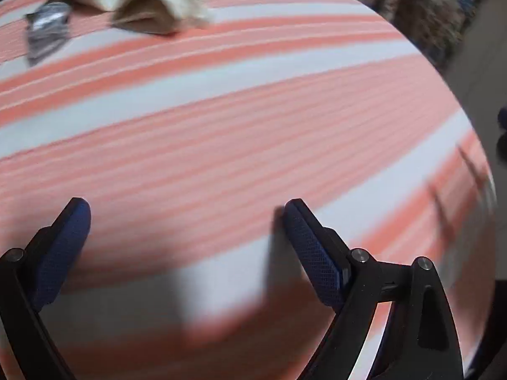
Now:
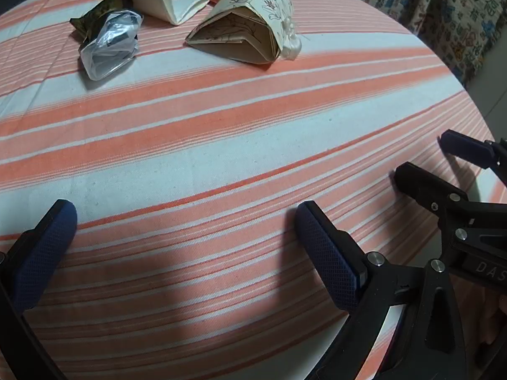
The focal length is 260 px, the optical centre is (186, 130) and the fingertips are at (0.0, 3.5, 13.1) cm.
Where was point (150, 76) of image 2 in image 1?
[76, 51]
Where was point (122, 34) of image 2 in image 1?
[52, 20]
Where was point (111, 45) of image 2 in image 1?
[43, 29]
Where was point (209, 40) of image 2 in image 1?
[126, 19]
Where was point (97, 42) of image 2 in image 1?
[32, 29]
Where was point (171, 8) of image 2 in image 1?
out of view
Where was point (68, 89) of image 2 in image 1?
[16, 67]
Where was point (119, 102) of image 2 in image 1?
[48, 72]
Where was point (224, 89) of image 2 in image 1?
[131, 55]
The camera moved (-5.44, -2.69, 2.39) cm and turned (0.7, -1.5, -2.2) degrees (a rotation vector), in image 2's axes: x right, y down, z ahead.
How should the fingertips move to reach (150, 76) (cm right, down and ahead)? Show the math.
In image 1: (76, 51)
Lens distortion: too large to triangulate
Depth ≈ 15.6 cm
Right of the camera = (x - centre x) * depth / focal length = (150 - 186) * 15.6 / 260 = -2.2 cm
Down from the camera = (y - centre y) * depth / focal length = (76 - 130) * 15.6 / 260 = -3.2 cm
Offset = (right, down, depth) - fingertips = (-2.2, -3.2, 15.6) - (0.0, 3.5, 13.1) = (-2.2, -6.7, 2.5) cm
Is that point where the fingertips would close? no
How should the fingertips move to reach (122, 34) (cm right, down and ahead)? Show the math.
In image 1: (52, 20)
Lens distortion: too large to triangulate
Depth ≈ 13.5 cm
Right of the camera ≈ -3.6 cm
Down from the camera ≈ -5.4 cm
Offset = (right, down, depth) - fingertips = (-3.6, -5.4, 13.5) - (0.0, 3.5, 13.1) = (-3.6, -8.9, 0.4) cm
Is that point where the fingertips would close? no
